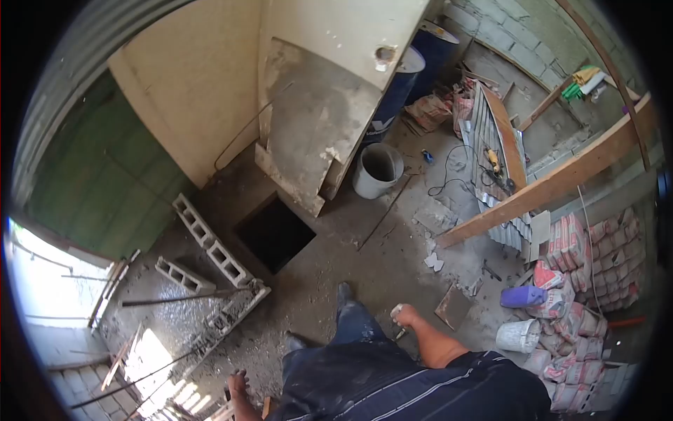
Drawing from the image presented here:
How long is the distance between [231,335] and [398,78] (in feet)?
5.63

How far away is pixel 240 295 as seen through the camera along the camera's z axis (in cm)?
99.2

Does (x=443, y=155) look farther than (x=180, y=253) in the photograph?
Yes

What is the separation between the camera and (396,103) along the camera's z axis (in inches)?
42.31

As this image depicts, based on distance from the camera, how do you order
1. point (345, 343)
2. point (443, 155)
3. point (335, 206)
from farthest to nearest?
point (443, 155)
point (335, 206)
point (345, 343)

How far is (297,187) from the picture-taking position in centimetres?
135.4

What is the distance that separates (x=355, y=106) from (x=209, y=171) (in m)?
1.09

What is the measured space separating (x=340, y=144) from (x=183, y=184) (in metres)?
1.10

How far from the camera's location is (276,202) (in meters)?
1.48

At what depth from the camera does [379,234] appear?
4.871 feet

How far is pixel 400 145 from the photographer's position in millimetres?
1807

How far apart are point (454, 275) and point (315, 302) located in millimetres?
1084

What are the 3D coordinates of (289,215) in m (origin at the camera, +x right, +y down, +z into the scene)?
(-0.352, -0.010, 1.449)

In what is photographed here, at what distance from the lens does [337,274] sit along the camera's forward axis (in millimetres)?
1360

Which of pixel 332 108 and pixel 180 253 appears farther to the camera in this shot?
pixel 180 253

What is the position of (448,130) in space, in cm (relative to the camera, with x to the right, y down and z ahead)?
(123.4, -99.3, 211.9)

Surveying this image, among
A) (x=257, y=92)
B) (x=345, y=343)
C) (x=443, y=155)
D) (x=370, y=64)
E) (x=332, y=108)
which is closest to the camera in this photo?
(x=345, y=343)

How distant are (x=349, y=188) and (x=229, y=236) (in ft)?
2.96

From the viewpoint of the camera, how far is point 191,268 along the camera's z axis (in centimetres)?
118.3

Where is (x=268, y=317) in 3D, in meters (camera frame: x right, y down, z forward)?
(-0.452, 0.626, 1.184)

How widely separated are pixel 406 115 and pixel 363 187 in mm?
1161

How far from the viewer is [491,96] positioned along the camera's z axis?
1665 mm

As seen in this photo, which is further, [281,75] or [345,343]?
[281,75]
